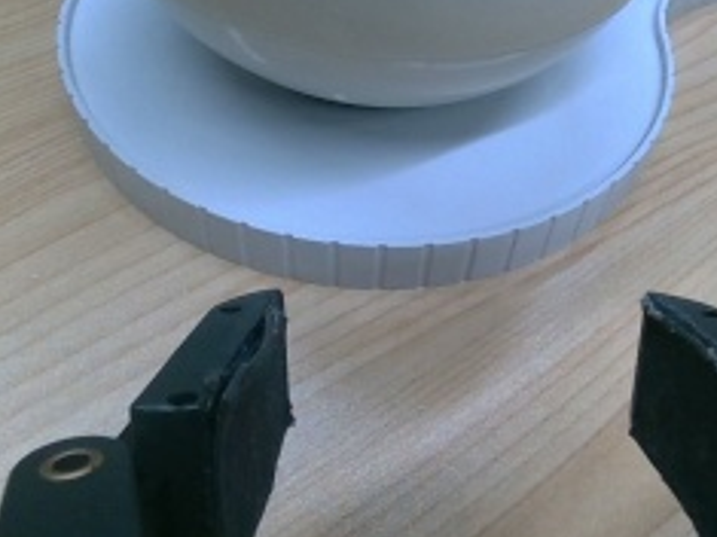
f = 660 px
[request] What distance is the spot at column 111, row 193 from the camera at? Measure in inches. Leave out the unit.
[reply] 6.6
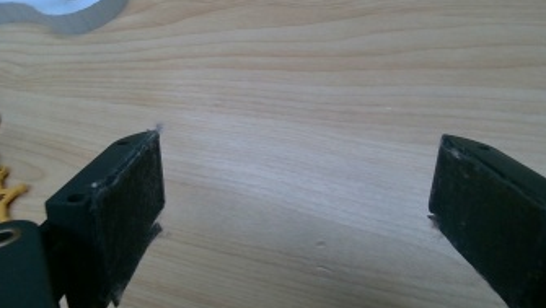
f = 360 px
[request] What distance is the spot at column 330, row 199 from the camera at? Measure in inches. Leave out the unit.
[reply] 5.7
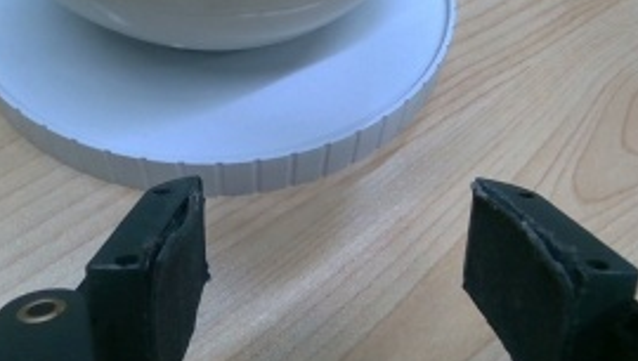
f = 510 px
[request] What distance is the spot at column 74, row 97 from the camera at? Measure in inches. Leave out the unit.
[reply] 5.7
